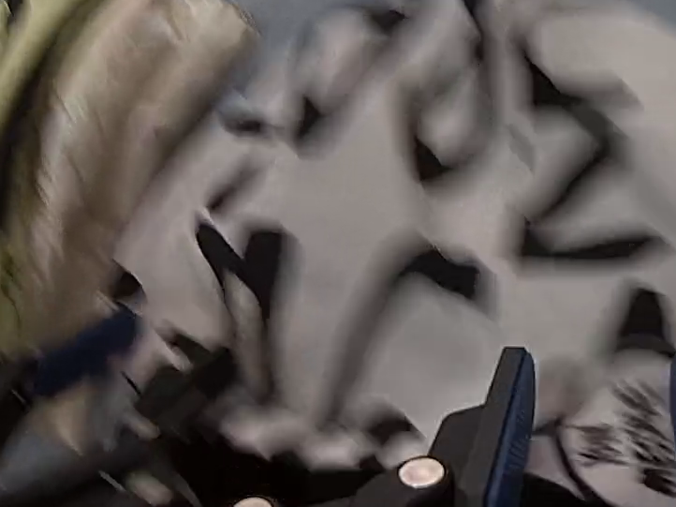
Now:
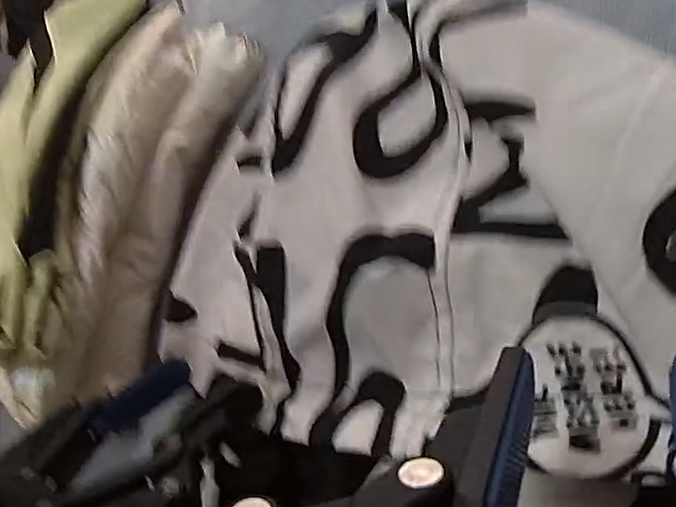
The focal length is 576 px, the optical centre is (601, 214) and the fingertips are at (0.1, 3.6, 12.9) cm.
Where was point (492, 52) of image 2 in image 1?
[573, 47]
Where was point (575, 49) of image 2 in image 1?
[669, 57]
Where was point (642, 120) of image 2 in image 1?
out of view
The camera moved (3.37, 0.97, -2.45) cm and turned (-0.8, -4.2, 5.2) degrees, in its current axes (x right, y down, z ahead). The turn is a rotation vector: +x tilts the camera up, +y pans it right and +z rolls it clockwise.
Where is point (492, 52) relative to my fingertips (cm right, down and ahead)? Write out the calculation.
Same point in image 1: (573, 47)
Lens distortion: small
With the camera's turn undone = (573, 47) rotated by (0.8, 4.2, -5.2) degrees = (600, 40)
Parallax in x = 600 − 492 = 108 px
Pixels from centre = 600 − 601 = -1 px
Depth = (focal length × move right − pixels from centre × move ahead) ÷ parallax = (576 × 3.37 − (-1) × (-2.45)) ÷ 108 = (1941.12 − 2.45) ÷ 108 = 1938.67 ÷ 108 = 18.0 cm
Right of the camera ≈ -3.6 cm
Down from the camera ≈ -5.3 cm
Offset = (right, down, depth) − fingertips = (-3.6, -5.3, 18.0) − (0.1, 3.6, 12.9) = (-3.7, -8.9, 5.1) cm
Between the fingers? no
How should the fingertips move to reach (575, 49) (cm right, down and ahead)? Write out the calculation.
Same point in image 1: (669, 57)
Lens distortion: small
With the camera's turn undone = (669, 57) rotated by (0.8, 4.2, -5.2) degrees = (697, 39)
Parallax in x = 697 − 575 = 122 px
Pixels from centre = 697 − 601 = 96 px
Depth = (focal length × move right − pixels from centre × move ahead) ÷ parallax = (576 × 3.37 − 96 × (-2.45)) ÷ 122 = (1941.12 − (-235.2)) ÷ 122 = 2176.32 ÷ 122 = 17.8 cm
Right of the camera ≈ -0.9 cm
Down from the camera ≈ -5.3 cm
Offset = (right, down, depth) − fingertips = (-0.9, -5.3, 17.8) − (0.1, 3.6, 12.9) = (-1.0, -8.9, 4.9) cm
Between the fingers? no
